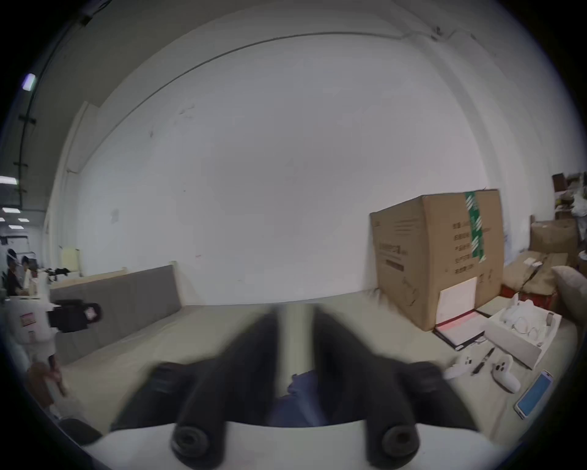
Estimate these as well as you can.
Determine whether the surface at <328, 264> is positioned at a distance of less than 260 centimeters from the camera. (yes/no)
yes
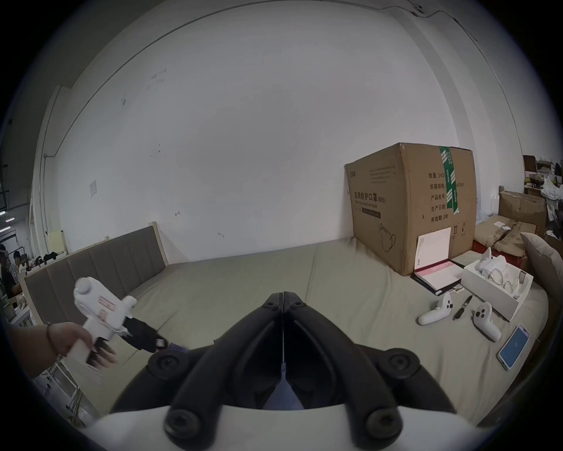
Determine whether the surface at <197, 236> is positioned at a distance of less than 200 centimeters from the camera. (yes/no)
yes
